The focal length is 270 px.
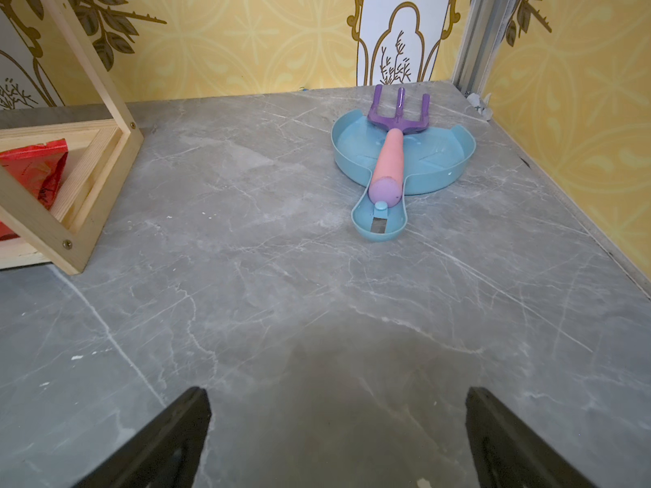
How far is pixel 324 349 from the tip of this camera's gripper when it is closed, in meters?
0.08

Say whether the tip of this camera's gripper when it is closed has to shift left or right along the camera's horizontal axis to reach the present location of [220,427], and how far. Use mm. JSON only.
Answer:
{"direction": "left", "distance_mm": 59}

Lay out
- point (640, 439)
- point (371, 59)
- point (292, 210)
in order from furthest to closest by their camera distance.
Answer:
point (371, 59), point (292, 210), point (640, 439)

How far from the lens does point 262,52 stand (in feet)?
1.32

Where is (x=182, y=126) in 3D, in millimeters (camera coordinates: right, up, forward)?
(-178, 137, 348)

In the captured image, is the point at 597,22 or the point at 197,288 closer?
the point at 197,288

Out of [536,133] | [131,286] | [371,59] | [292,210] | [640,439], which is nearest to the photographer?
[640,439]

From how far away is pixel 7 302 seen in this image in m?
0.20

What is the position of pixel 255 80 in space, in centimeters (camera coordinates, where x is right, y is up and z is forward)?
(-10.7, 23.5, 42.8)

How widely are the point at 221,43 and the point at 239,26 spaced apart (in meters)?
0.03

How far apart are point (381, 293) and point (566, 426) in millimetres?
120

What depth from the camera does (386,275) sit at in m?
0.21

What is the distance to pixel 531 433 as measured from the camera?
7.0 cm

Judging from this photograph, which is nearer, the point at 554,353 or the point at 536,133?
the point at 554,353

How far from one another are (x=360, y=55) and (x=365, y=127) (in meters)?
0.16

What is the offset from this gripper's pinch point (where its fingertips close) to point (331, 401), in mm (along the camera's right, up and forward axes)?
(0, -32, 60)

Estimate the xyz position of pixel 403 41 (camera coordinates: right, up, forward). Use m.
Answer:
(0.118, 0.285, 0.414)

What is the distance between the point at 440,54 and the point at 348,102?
185 mm

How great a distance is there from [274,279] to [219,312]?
4.2cm

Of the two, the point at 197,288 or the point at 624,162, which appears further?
the point at 624,162

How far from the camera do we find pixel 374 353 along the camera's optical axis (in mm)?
171

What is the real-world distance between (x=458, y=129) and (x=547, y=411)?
0.877 feet

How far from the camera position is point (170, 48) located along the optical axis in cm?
38.5

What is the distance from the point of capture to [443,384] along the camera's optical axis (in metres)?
0.16

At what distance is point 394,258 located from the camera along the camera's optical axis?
0.708ft

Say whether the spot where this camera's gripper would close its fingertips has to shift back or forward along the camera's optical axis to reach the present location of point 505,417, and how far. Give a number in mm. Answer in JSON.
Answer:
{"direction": "back", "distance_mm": 19}

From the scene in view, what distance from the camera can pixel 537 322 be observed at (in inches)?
7.12
